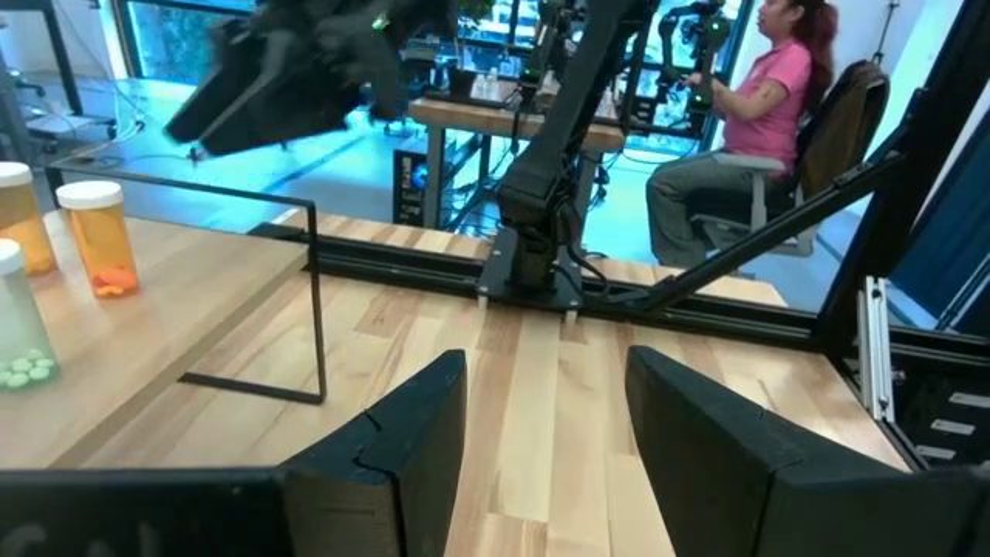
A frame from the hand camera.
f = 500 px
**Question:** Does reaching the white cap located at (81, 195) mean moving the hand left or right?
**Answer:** Hmm, left.

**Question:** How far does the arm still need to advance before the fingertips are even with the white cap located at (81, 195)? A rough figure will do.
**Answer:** 16 cm more.

